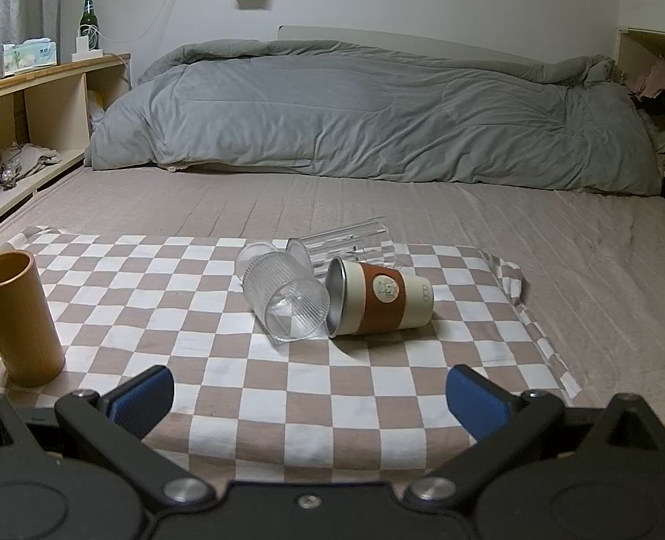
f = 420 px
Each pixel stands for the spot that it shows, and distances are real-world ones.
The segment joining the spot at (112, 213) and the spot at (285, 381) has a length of 66.5 centimetres.
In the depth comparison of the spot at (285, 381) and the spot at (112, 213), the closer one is the spot at (285, 381).
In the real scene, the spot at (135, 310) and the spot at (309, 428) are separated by 25.3 centimetres, point to point.
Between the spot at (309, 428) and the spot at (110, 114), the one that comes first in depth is the spot at (309, 428).
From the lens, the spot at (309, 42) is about 126.0 centimetres away.
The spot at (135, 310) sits 45.0 centimetres from the camera.
